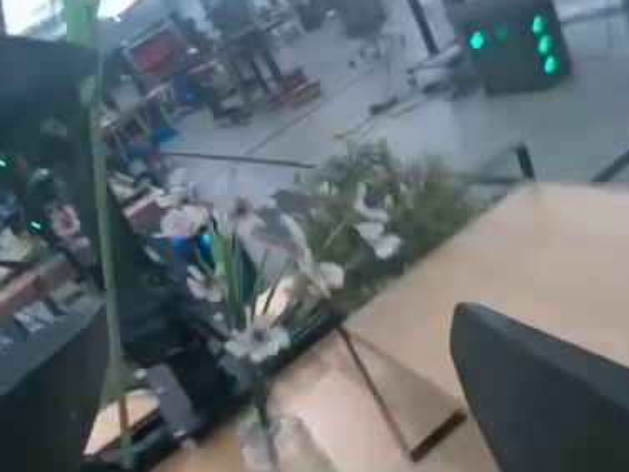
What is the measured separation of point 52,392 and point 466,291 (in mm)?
328

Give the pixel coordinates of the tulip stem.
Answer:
(102, 207)

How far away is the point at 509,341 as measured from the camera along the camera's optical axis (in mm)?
92

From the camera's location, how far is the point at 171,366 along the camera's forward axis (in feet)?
1.953

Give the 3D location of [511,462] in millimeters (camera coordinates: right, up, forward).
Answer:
(32, -37, 92)

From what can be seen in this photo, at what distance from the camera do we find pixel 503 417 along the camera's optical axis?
9.5 centimetres

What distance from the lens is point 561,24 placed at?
10.593 feet

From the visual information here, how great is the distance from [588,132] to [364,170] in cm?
260.2

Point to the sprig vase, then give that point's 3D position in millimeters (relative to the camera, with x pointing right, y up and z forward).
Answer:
(281, 452), at (-27, -170, 421)

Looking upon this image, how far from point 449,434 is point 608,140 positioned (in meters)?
2.492

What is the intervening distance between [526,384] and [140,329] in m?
0.531

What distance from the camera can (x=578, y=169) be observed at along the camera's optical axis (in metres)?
2.483

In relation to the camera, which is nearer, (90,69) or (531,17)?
(90,69)

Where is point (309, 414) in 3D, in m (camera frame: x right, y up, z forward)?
(-0.007, -0.186, 0.564)

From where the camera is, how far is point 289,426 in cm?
43.3

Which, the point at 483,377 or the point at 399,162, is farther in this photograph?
the point at 399,162

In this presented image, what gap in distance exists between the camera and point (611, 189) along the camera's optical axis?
15.83 inches

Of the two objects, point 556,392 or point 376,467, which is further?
point 376,467

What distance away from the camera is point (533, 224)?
1.339 ft
